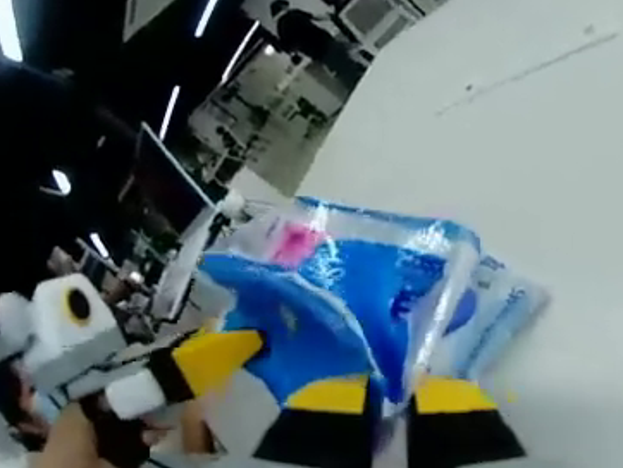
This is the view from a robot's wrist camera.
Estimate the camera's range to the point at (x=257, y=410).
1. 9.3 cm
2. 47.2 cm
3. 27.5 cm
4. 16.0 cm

2

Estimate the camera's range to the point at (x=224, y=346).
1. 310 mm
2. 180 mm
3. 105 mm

2

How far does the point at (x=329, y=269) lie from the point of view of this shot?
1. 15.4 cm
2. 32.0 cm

1

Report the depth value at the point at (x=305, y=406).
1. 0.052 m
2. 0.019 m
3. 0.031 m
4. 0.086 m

4

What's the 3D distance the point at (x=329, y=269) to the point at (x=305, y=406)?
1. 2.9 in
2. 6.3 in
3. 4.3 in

1

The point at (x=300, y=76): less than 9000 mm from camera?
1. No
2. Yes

2

